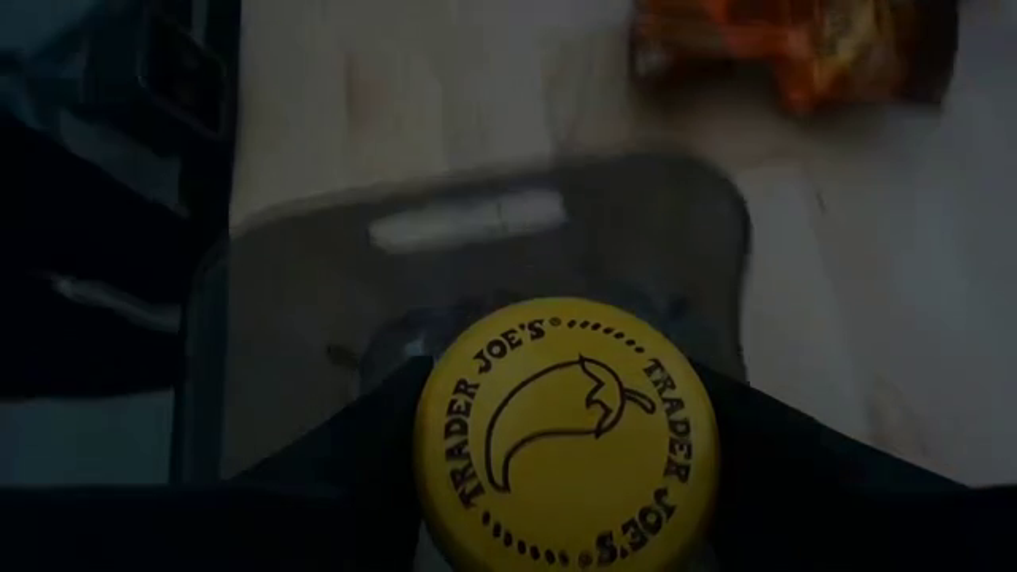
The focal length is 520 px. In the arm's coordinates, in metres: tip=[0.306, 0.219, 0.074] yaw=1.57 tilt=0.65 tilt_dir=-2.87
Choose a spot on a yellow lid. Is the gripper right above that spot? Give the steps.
Yellow lid: at (566, 459)
Going straight down, the gripper lands at: (562, 377)
Gap right in the image: about 0.004 m
Gap up in the image: about -0.014 m
Image right, in the arm's axes = (cos(yaw), sin(yaw)) = (cos(1.57), sin(1.57)) = (0.001, 1.000)
Image up, in the arm's axes = (-sin(yaw), cos(yaw)) = (-1.000, 0.001)
Move = gap right * image right + gap up * image up = 0.004 * (0.001, 1.000) + (-0.014) * (-1.000, 0.001) = (0.014, 0.004) m
New position = tip + move = (0.306, 0.219) + (0.014, 0.004) = (0.320, 0.223) m
Distance to move = sqrt(0.014^2 + 0.004^2) = 0.015 m
Lined up (within 0.02 m)? 0.015 < 0.02, so yes
